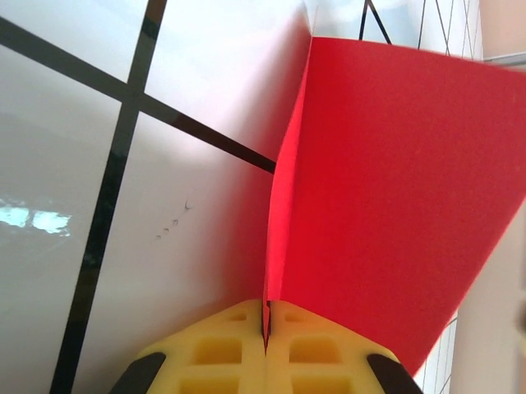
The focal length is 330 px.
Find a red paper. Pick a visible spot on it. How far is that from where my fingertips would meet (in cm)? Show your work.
Where the fingertips would meet: at (266, 317), depth ≈ 9.4 cm
Red paper: at (404, 164), depth ≈ 9.0 cm
Ahead = object depth - fingertip depth = 9.0 - 9.4 = -0.4 cm
Right of the fingertips ≈ 3.8 cm
Down from the fingertips ≈ -4.4 cm
Straight-line distance = sqrt(ahead^2 + right^2 + down^2) = sqrt((-0.4)^2 + 3.8^2 + (-4.4)^2) = 5.8 cm
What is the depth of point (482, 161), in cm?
7.9
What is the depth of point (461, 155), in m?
0.081
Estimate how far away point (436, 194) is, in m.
0.085
